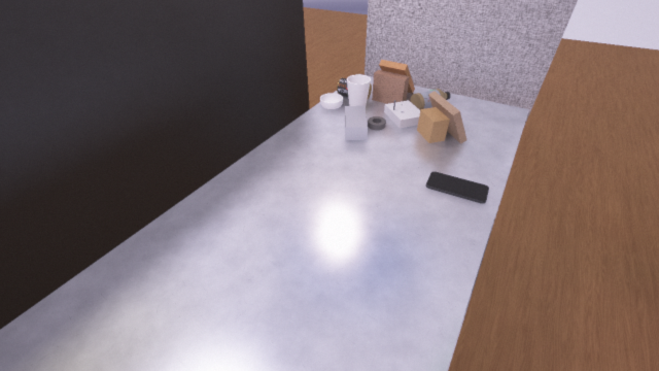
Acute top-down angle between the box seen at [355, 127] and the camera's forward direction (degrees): 3 degrees
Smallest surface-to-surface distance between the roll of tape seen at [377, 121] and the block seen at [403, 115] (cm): 3.5 centimetres
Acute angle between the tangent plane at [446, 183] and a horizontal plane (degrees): 0 degrees
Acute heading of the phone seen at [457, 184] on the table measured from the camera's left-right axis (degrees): 27 degrees
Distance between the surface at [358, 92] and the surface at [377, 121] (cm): 12.2 centimetres
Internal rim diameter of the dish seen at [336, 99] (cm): 8.0 centimetres
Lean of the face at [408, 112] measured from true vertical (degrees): 89 degrees
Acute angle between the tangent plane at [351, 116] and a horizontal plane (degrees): 0 degrees
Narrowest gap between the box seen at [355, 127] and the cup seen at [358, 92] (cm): 4.5 centimetres
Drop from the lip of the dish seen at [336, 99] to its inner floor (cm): 2.4 centimetres
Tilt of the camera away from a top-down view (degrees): 50 degrees
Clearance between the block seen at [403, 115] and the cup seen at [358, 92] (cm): 6.8 centimetres
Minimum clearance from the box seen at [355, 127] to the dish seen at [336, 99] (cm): 7.3 centimetres
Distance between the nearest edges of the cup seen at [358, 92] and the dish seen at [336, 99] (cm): 2.5 centimetres
